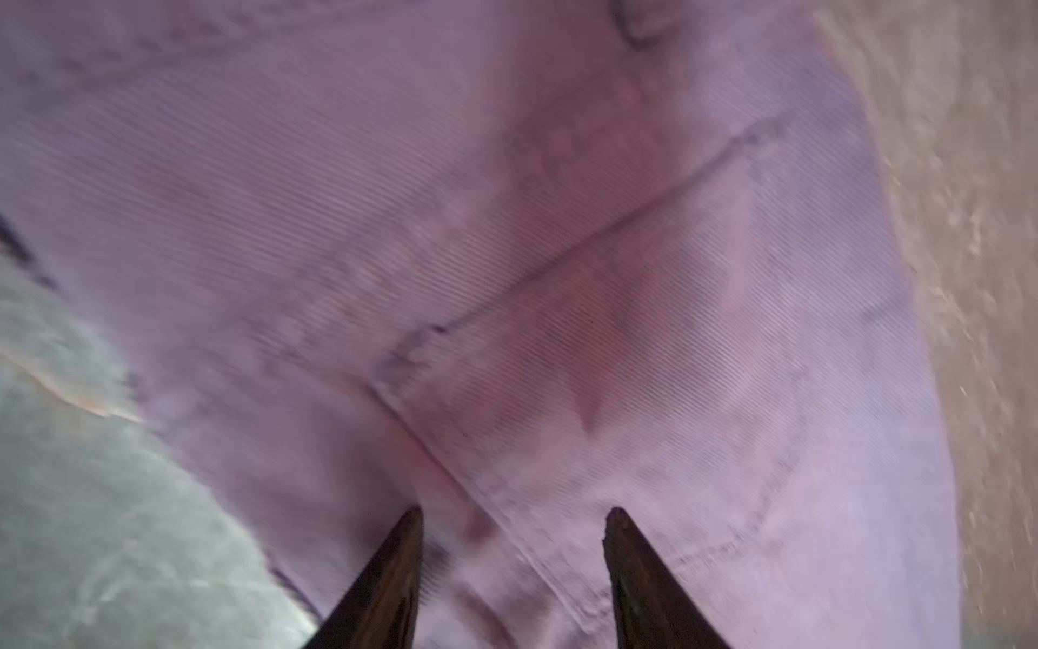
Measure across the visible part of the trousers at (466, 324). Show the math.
Actual size: about 30.8 cm
Opposite edges: (96, 324), (917, 324)
Size in the image = 917 - 96 = 821 px
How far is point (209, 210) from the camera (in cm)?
8.5
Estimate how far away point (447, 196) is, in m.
0.10
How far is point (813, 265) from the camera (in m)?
0.15
